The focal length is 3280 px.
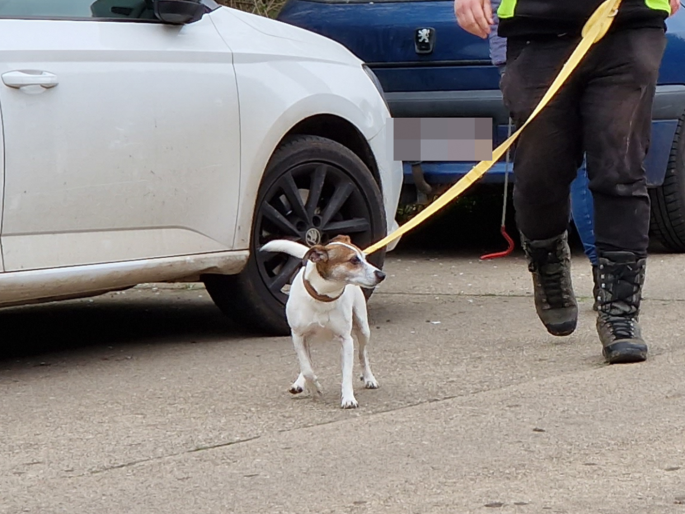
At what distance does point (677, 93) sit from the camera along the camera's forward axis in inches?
612

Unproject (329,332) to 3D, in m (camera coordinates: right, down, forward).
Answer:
(-0.04, 0.23, 10.10)

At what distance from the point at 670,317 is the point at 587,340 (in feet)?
2.66

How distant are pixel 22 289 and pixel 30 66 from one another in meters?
0.74

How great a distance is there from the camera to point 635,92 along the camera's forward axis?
34.3ft

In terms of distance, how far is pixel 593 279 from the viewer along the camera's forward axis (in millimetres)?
13219

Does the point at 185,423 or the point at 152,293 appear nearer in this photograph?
the point at 185,423

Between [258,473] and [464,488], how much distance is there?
682 millimetres

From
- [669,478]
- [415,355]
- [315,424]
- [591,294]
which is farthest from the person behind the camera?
[591,294]

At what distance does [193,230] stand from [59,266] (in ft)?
2.99

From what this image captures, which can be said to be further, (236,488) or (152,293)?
(152,293)

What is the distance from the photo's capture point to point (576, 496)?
7638 millimetres

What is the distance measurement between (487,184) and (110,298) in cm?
192

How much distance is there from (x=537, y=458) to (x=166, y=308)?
6451 millimetres

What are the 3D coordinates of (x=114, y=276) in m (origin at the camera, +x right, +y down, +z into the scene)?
(-0.79, 0.07, 11.40)

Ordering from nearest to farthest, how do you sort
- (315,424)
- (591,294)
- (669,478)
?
(669,478) → (315,424) → (591,294)

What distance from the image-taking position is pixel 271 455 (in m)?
8.72

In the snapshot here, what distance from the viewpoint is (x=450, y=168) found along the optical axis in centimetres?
1558

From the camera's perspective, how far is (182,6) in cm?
1159

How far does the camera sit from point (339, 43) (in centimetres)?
1544

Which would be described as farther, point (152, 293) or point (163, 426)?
point (152, 293)

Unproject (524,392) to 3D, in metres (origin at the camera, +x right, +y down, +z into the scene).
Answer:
(0.56, 0.41, 10.02)

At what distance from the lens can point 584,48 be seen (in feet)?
33.7
